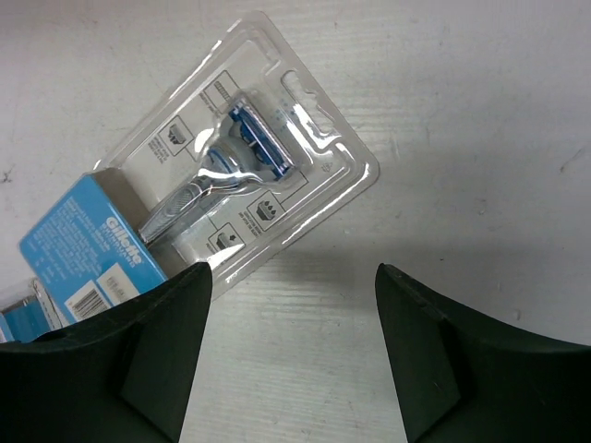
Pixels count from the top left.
Checking: how far is the spot at pixel <370, 393> from my camera right now? A rough figure will do. 7 inches.
What's the camera's distance to the spot at pixel <479, 132>? A rough figure will do. 6 inches.
The spot at pixel <590, 141> — depth? A rough figure will do. 6 inches.
